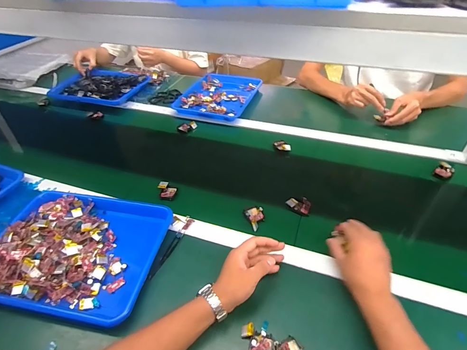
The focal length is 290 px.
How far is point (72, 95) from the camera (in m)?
1.13
